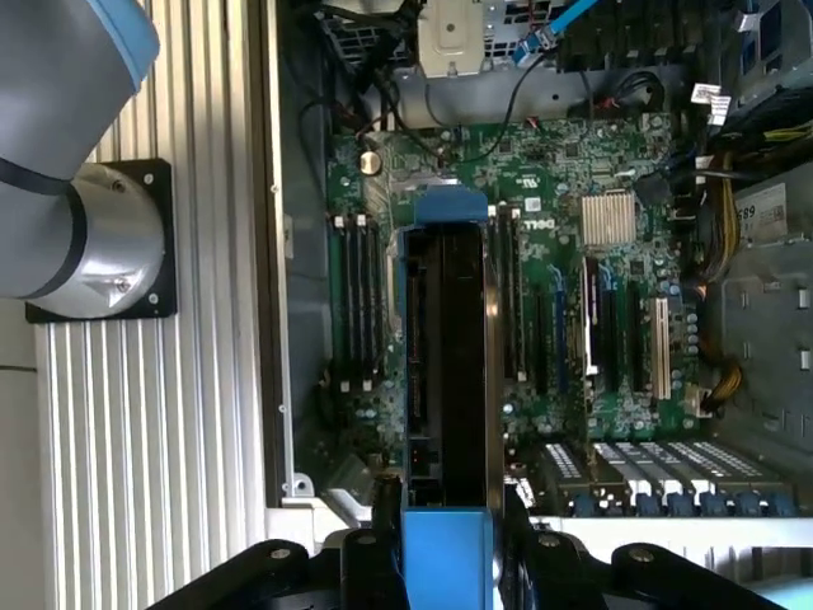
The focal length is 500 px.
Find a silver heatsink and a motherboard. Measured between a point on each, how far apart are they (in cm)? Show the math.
Silver heatsink: at (609, 219), depth ≈ 43.3 cm
Motherboard: at (572, 165), depth ≈ 44.4 cm
Difference across the image ≈ 5.7 cm
Depth difference = 44.4 − 43.3 = 1.1 cm
Total distance = √(difference across the image² + depth difference²) = √(5.7² + 1.1²) = 5.8 cm
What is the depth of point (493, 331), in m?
0.115
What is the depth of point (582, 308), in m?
0.373
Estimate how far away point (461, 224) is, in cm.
11.7
